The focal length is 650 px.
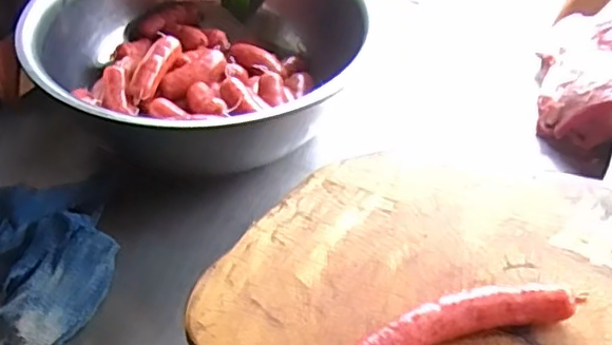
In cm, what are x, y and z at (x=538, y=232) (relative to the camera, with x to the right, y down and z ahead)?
(17.4, 4.6, 51.3)

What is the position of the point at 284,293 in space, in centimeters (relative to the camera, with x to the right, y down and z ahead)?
(-1.6, 8.6, 46.1)

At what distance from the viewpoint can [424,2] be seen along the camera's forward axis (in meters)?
0.974

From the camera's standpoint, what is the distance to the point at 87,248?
1.877 ft

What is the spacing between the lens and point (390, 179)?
0.553 metres

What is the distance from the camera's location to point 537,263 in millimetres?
491

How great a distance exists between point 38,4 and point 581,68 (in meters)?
0.590

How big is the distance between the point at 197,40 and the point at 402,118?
10.13 inches

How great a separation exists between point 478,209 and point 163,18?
18.74 inches

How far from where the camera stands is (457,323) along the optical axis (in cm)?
42.3

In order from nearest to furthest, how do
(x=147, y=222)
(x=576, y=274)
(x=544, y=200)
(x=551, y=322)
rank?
1. (x=551, y=322)
2. (x=576, y=274)
3. (x=544, y=200)
4. (x=147, y=222)

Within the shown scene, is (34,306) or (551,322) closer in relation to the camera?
(551,322)

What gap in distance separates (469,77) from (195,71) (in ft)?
1.141

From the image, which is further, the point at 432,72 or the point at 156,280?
the point at 432,72

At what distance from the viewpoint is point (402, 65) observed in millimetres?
831

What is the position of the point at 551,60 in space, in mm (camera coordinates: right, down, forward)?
(276, -126, 784)

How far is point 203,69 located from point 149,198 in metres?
0.154

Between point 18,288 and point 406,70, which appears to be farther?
point 406,70

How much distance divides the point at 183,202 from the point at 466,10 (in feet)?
1.824

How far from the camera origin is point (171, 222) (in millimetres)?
638

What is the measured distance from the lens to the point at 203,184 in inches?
26.73

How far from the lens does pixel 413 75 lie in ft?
2.693

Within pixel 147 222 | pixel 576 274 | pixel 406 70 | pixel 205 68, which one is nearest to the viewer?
pixel 576 274
